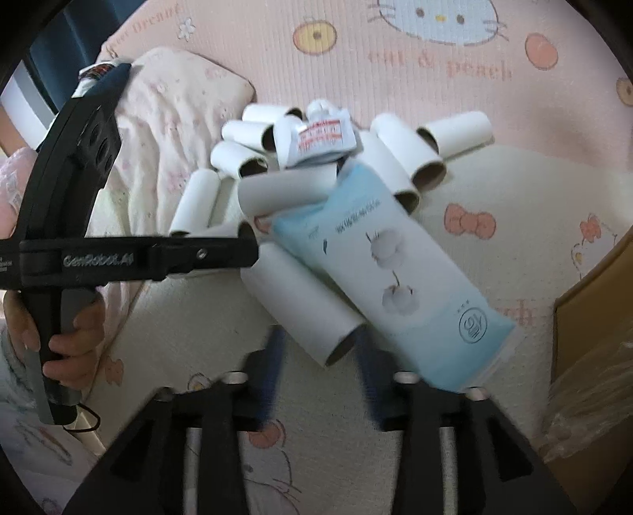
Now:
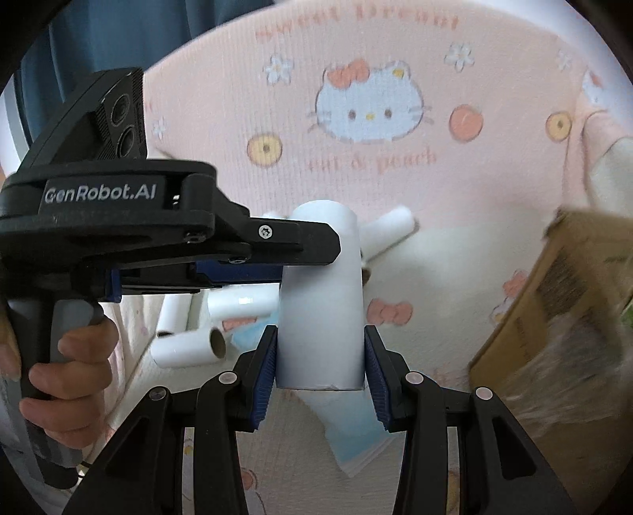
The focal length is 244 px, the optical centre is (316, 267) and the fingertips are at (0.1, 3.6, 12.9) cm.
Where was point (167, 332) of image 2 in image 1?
[184, 231]
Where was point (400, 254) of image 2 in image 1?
[477, 162]
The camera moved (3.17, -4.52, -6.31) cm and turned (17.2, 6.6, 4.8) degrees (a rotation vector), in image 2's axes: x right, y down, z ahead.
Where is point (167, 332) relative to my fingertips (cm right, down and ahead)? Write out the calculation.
Match in image 1: (184, 231)
Lens distortion: too large to triangulate
Depth by eye ≈ 28.2 cm
Right of the camera ≈ -20.6 cm
Down from the camera ≈ 9.0 cm
Offset = (right, down, depth) - fingertips = (-20.6, 9.0, 28.2) - (0.1, 3.6, 12.9) = (-20.7, 5.4, 15.3) cm
Between the fingers? no
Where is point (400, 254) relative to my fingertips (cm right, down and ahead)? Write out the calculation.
Match in image 1: (477, 162)
Lens distortion: too large to triangulate
Depth by eye ≈ 33.1 cm
Right of the camera ≈ 11.8 cm
Down from the camera ≈ -1.8 cm
Offset = (right, down, depth) - fingertips = (11.8, -1.8, 33.1) - (0.1, 3.6, 12.9) = (11.7, -5.4, 20.2) cm
Between the fingers? no
